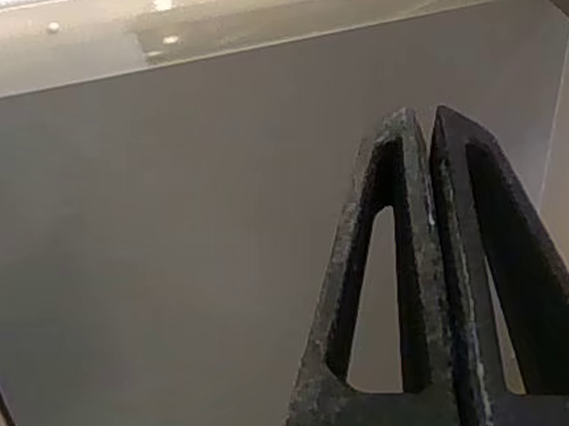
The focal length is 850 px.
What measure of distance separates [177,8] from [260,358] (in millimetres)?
411

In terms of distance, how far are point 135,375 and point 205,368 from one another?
7.4 centimetres

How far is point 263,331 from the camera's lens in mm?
932

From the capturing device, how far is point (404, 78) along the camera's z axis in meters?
0.761

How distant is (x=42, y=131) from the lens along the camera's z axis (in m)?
0.697

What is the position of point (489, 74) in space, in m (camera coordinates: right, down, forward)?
(0.194, -0.131, 0.787)

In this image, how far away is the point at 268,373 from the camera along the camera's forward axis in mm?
982

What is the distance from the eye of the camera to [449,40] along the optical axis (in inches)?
29.48

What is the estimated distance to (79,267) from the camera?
80.0 centimetres

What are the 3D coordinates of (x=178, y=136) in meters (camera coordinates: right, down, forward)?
(-0.087, -0.066, 0.735)

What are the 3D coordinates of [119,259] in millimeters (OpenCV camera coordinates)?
(-148, 41, 808)

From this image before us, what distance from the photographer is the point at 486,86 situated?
797 mm

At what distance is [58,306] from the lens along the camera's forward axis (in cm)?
82.5

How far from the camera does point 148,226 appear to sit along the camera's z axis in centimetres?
79.0
